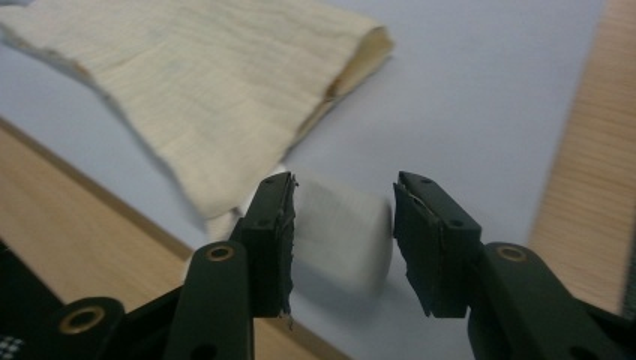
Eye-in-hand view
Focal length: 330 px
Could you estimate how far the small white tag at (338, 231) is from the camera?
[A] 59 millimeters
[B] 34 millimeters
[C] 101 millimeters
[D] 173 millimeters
C
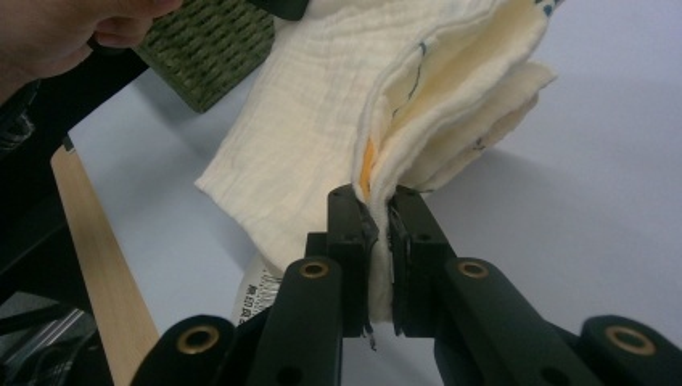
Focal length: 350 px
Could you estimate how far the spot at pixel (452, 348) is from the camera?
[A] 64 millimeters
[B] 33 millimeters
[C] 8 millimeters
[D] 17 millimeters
A
